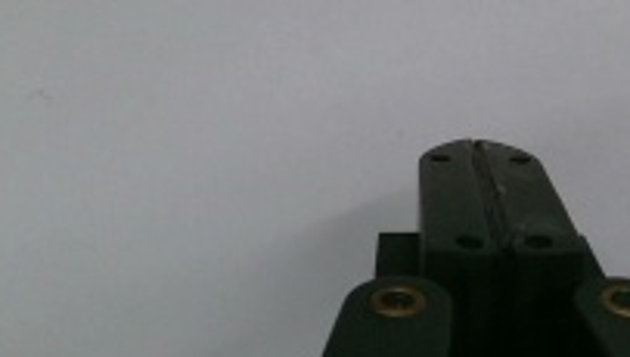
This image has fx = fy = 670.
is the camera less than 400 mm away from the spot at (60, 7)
Yes.
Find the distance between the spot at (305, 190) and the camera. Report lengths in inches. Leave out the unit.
5.2
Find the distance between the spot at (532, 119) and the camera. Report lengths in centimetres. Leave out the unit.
12.7
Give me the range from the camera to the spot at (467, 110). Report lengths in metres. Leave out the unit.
0.132
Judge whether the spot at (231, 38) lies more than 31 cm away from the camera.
No.
